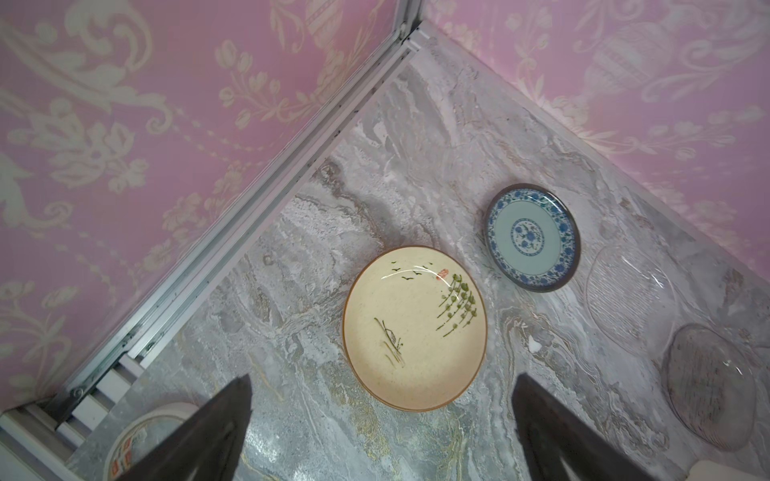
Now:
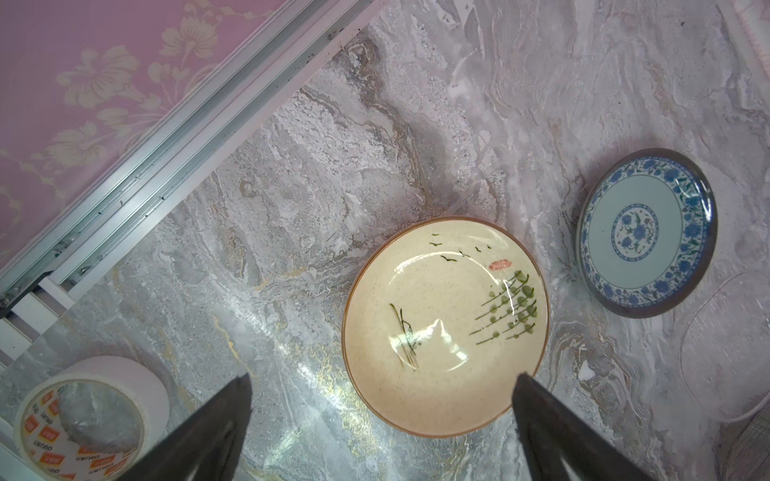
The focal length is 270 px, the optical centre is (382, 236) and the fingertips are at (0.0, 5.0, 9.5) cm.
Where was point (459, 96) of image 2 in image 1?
[391, 180]
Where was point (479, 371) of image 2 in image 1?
[450, 357]
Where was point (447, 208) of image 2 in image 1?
[399, 246]
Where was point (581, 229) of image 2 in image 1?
[489, 241]
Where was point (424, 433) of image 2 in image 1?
[418, 408]
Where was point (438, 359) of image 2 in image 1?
[418, 354]
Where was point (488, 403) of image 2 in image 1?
[461, 378]
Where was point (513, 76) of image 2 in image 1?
[420, 164]
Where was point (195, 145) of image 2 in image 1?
[231, 241]
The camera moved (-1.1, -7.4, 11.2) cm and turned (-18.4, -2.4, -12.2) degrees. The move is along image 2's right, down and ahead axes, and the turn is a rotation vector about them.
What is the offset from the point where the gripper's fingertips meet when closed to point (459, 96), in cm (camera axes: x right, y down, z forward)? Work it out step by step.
Match in image 1: (391, 180)
Lens distortion: small, but non-square pixels can throw off triangulation
Depth ~ 23.7 cm
Right of the camera ~ 6.8 cm
Down from the camera ~ -11.5 cm
From the fingertips = (right, down, depth) - fingertips = (6.8, -11.5, 23.7) - (0.0, 5.0, 9.5) = (6.8, -16.5, 14.2) cm
Between the fingers? no
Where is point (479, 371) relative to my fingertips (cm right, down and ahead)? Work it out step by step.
Match in image 1: (450, 357)
Lens distortion: small
Without the rotation = (450, 357) rotated by (18.4, 2.4, 12.2) degrees = (439, 276)
Disparity in y = 276 - 371 = -95 px
Pixels from centre = 276 - 236 = 40 px
Depth = (focal length * move down - pixels from centre * move ahead) / disparity = (270 * (-7.4) - 40 * 11.2) / (-95) = (-1998 - 448) / (-95) = -2446 / (-95) = 25.7 cm
Right of the camera ~ 9.3 cm
Down from the camera ~ 12.1 cm
From the fingertips = (right, down, depth) - fingertips = (9.3, 12.1, 25.7) - (0.0, 5.0, 9.5) = (9.3, 7.1, 16.2) cm
Between the fingers? no
